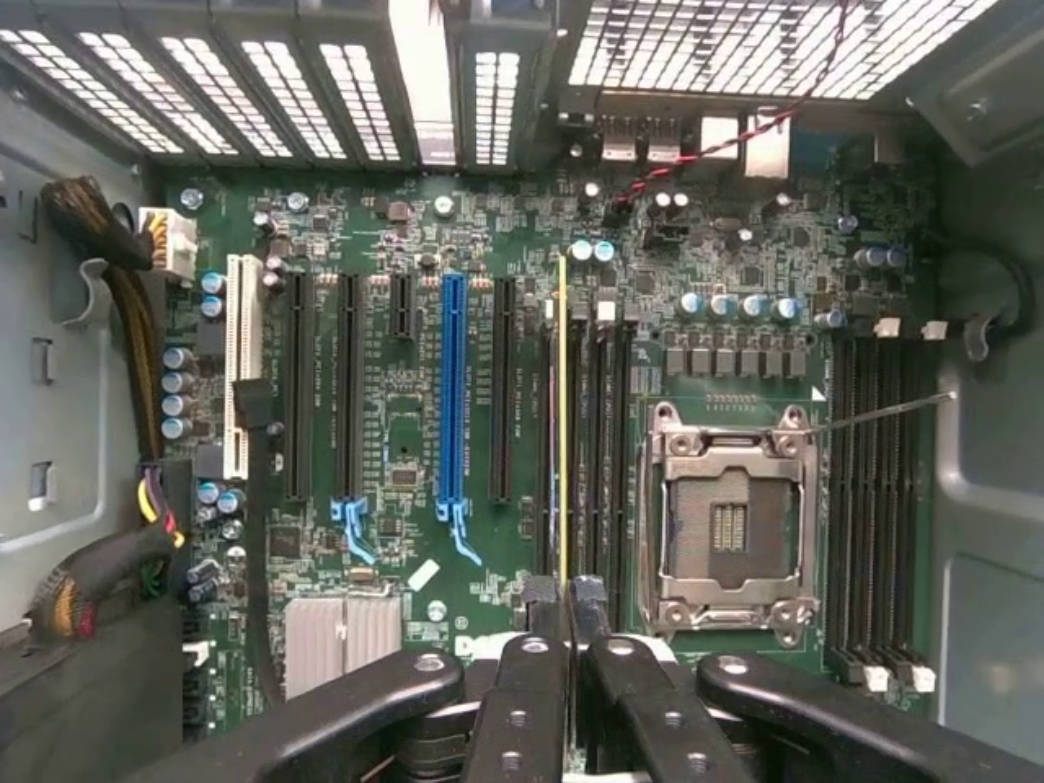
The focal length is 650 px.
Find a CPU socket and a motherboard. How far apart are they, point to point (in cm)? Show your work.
CPU socket: pixel (726, 493), depth: about 26.8 cm
Motherboard: pixel (744, 310), depth: about 26.3 cm
Gap across the image: about 7.6 cm
Depth gap = 26.8 - 26.3 = 0.5 cm
Total distance = sqrt(gap across the image^2 + depth gap^2) = sqrt(7.6^2 + 0.5^2) = 7.6 cm
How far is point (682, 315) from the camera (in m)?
0.267
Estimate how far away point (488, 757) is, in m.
0.075
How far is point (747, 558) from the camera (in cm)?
26.8
